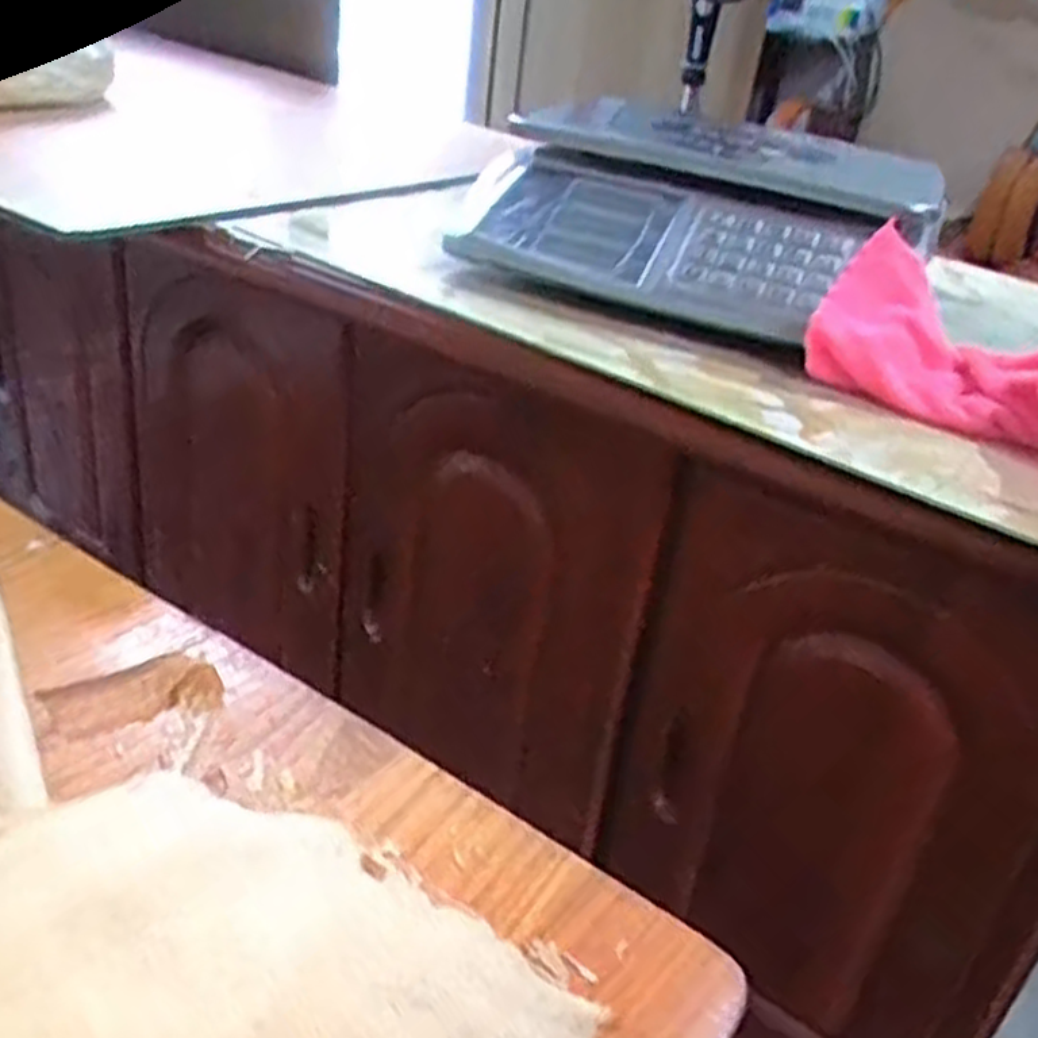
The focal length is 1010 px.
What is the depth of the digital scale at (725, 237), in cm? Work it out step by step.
Edge pixels: (515, 151), (932, 250)
Actual size ≈ 34.6 cm
Size in pixels = √((932 − 515)² + (250 − 151)²) = 429 px
Distance from the camera = focal length × actual size ÷ size in pixels = 1010 × 34.6 ÷ 429 = 81.5 cm
